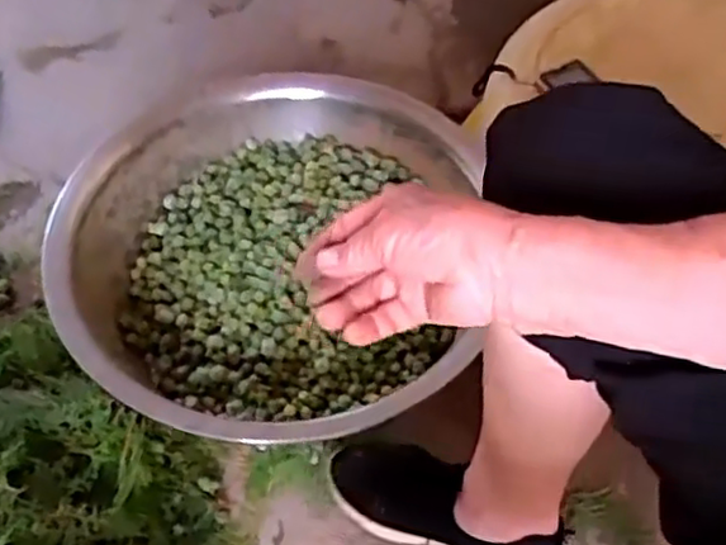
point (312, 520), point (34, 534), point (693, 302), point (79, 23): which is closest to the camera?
point (693, 302)

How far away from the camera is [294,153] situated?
3.197 ft

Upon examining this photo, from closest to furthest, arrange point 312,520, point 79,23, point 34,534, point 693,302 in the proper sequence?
point 693,302
point 34,534
point 312,520
point 79,23

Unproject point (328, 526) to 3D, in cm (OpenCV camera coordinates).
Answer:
(-3.4, 24.9, 79.0)

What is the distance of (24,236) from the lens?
100.9 cm

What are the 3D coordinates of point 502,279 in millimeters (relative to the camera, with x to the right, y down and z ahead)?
(66, 3, 385)

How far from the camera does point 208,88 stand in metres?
0.937

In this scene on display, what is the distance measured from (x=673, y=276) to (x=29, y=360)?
2.190 feet

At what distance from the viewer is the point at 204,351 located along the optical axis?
33.21 inches

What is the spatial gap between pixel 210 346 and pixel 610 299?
549 millimetres

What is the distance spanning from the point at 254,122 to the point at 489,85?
28.0 cm

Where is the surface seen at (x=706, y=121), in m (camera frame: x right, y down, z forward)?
(0.342, -0.151, 0.814)

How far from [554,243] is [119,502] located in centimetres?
47.3

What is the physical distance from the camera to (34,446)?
0.731 metres

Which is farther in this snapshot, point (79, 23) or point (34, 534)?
point (79, 23)

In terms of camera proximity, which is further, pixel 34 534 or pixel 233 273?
pixel 233 273

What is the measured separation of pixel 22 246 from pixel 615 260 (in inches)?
32.92

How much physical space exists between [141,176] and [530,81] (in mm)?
440

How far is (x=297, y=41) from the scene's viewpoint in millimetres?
1244

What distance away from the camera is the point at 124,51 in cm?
124.3

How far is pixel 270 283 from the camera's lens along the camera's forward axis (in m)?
0.850

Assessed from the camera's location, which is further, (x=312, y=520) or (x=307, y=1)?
(x=307, y=1)

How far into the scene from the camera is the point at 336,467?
83.2 cm
